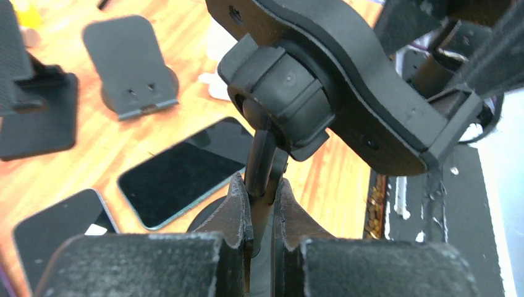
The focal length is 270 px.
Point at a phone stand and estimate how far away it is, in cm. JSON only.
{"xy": [139, 91], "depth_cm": 29.8}
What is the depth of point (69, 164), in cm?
27.4
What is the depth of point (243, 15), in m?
0.083
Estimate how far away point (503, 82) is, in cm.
13.0
